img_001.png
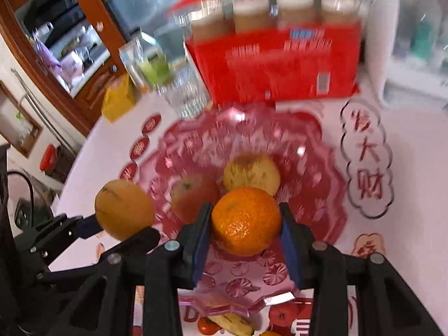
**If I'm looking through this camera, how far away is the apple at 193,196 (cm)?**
Depth: 23.5cm.

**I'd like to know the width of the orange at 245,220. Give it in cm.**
It's about 3.7cm across.

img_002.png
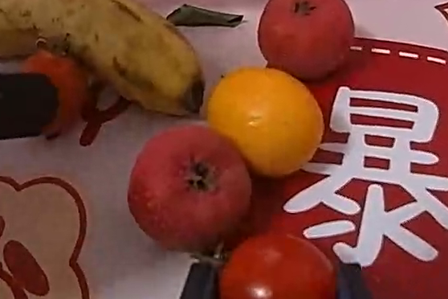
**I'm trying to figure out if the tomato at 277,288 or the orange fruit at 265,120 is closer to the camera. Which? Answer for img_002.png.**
the tomato

